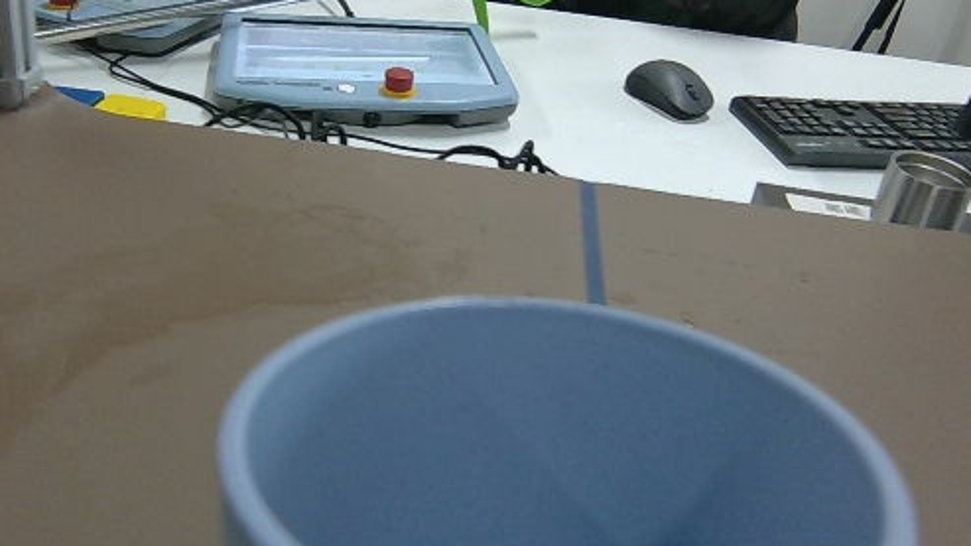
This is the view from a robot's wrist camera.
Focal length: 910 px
### Which way could the mouse slide in the image and risk hitting the cup, right or left?
right

### To widen the gap between the cup and the mouse by nudging only the mouse, which side of the mouse do you touch, right or left, in the camera's view?
right

### Is the keyboard at (843, 135) less or more of a hazard to an arm working on the right side of the view than to one on the left?
more

### Assuming the mouse and the cup were identical in real size, which would cover more pixels, the cup or the mouse?
the cup

